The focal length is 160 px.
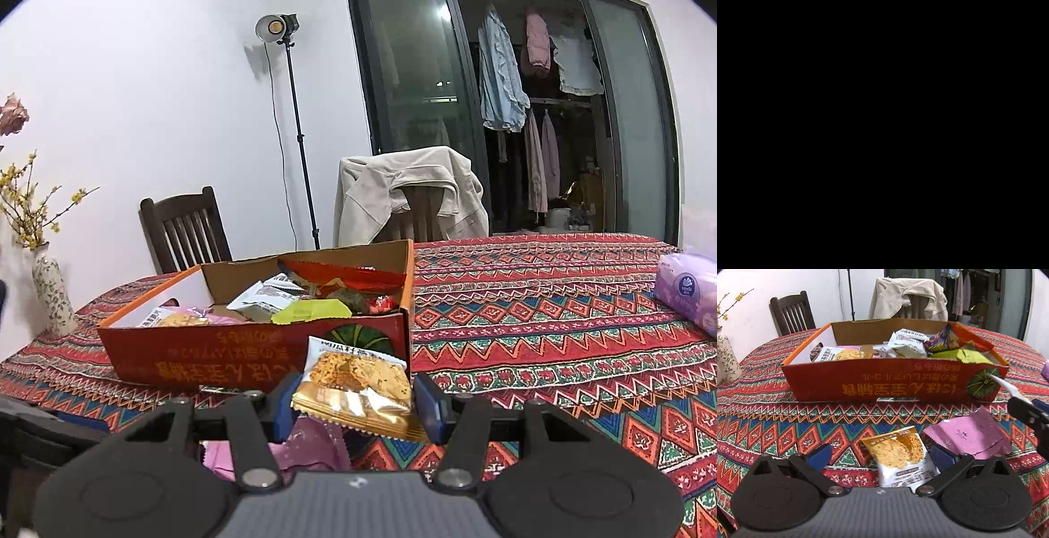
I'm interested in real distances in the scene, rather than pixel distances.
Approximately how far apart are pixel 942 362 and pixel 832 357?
0.493ft

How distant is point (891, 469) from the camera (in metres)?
0.13

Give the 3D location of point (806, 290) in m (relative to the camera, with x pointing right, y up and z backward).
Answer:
(-0.574, 0.884, -0.823)

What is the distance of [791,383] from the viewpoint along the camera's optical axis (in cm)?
19.7

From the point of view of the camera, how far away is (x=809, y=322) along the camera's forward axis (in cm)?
91.9

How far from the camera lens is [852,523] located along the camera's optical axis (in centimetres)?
4.0

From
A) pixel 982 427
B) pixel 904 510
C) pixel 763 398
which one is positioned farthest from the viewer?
pixel 763 398

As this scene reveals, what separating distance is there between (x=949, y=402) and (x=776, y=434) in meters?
0.25

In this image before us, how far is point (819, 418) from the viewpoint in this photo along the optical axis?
0.655 ft

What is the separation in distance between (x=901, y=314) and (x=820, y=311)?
710mm

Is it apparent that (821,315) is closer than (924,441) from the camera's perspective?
No

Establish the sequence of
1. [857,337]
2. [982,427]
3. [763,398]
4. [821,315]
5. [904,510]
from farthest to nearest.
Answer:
[821,315]
[857,337]
[763,398]
[982,427]
[904,510]

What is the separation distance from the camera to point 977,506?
0.136 feet

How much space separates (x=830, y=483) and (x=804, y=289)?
1286 millimetres

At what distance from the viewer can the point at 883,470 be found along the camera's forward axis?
0.13 meters

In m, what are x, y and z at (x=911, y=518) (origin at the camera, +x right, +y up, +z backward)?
(0.010, -0.039, -0.043)

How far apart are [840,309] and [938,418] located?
1711 millimetres

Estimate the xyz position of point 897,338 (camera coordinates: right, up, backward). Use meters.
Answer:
(0.026, 0.115, -0.245)

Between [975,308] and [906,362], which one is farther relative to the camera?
[975,308]

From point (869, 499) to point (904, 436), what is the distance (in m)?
0.11

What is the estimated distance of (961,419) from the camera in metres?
0.16

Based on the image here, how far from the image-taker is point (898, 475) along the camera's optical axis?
12.2cm

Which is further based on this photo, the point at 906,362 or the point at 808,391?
the point at 808,391
